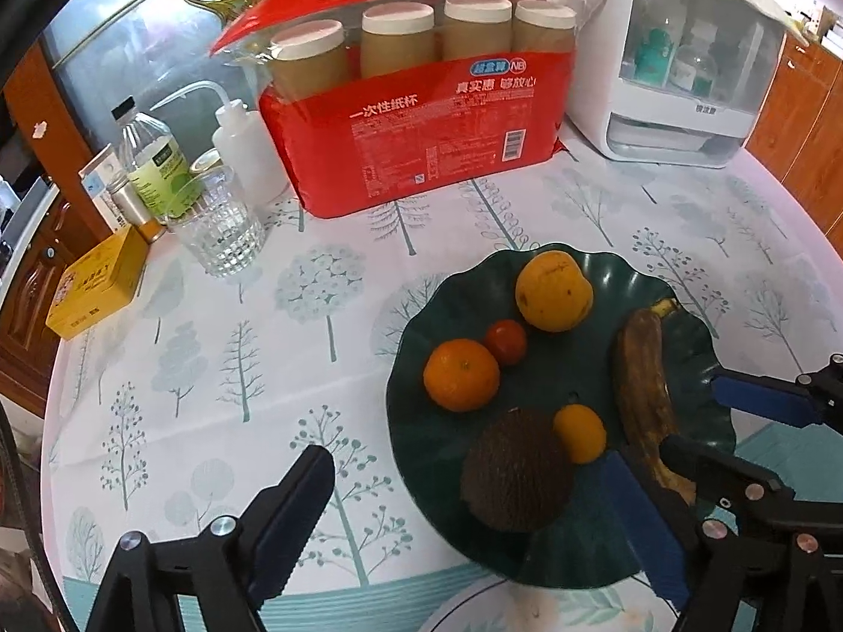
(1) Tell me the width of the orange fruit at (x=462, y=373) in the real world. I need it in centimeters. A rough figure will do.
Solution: Close to 5 cm.
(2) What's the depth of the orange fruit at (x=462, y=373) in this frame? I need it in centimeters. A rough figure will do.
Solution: 22 cm.
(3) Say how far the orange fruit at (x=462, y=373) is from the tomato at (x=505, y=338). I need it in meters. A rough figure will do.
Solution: Close to 0.04 m.
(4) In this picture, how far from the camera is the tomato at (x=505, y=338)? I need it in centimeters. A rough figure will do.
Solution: I'd say 24 cm.
